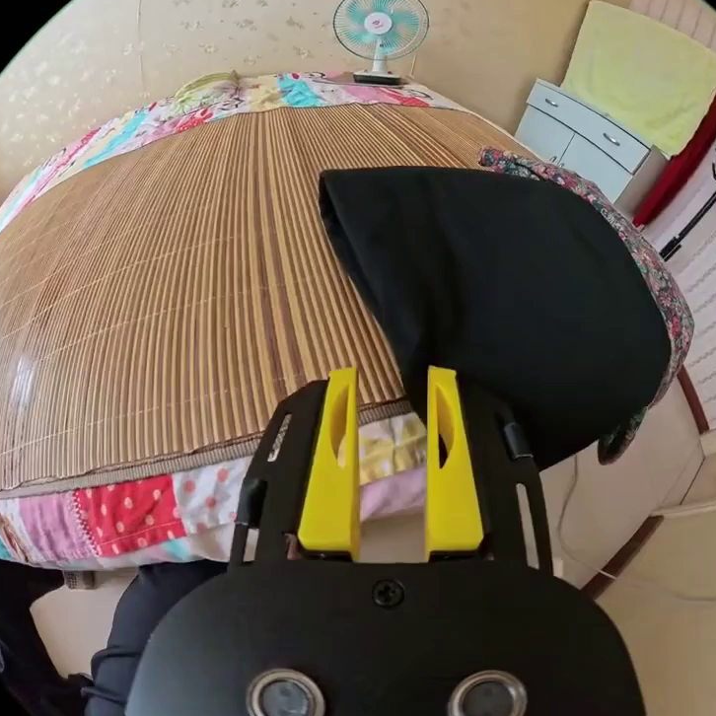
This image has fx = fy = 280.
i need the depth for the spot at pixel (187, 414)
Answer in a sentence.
Seen from the camera, the spot at pixel (187, 414) lies at a depth of 20.9 cm.
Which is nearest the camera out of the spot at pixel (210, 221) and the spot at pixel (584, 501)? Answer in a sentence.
Depth-wise, of the spot at pixel (210, 221) and the spot at pixel (584, 501), the nearer is the spot at pixel (210, 221).
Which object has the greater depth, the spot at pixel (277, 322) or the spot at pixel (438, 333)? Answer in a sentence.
In terms of distance to the camera, between the spot at pixel (277, 322) and the spot at pixel (438, 333) the larger belongs to the spot at pixel (277, 322).
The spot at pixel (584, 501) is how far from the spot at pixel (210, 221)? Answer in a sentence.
The 3D distance between the spot at pixel (210, 221) and the spot at pixel (584, 501) comes to 181.3 cm.
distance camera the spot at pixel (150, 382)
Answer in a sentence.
The image puts the spot at pixel (150, 382) at a depth of 21.9 cm.
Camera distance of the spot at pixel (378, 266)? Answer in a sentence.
The distance between the lens and the spot at pixel (378, 266) is 22.7 cm.
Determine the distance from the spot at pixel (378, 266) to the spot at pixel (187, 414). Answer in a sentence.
The real-world distance between the spot at pixel (378, 266) and the spot at pixel (187, 414) is approximately 20.3 cm.
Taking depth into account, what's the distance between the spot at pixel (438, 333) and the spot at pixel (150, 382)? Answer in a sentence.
In the real scene, the spot at pixel (438, 333) and the spot at pixel (150, 382) are separated by 26.0 cm, point to point.
